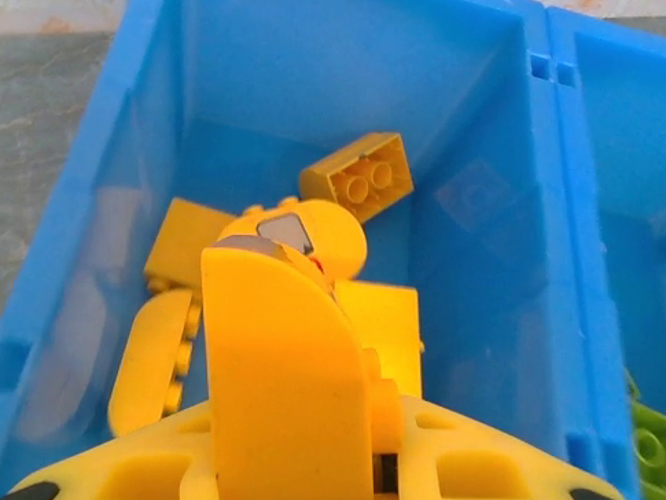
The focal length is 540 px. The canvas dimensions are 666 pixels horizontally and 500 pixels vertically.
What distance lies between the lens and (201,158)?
0.273 meters

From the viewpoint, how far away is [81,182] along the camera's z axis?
0.456 feet

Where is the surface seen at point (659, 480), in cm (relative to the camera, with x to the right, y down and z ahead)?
(13.2, 9.3, 22.9)

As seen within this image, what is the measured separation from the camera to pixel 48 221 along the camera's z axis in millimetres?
133

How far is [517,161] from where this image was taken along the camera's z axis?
19.4cm

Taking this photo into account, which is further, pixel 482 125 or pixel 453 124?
pixel 453 124

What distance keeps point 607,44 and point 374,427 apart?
211mm

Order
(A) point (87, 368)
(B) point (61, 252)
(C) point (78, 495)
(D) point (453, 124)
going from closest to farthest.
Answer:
(C) point (78, 495) → (B) point (61, 252) → (A) point (87, 368) → (D) point (453, 124)

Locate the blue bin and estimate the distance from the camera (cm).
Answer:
[77, 225], 13.5 cm

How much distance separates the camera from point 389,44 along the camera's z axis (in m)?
0.227

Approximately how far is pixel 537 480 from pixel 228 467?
0.120 feet

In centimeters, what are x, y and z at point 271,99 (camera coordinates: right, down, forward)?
(-3.1, -7.5, 26.4)

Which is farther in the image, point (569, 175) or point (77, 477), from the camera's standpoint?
point (569, 175)

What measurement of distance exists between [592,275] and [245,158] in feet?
0.579

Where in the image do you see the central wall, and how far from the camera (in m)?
[547,184], 0.179 m

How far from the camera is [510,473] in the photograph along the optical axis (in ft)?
0.226

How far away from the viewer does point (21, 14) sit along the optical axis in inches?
10.85

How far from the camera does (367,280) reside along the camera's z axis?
10.66 inches
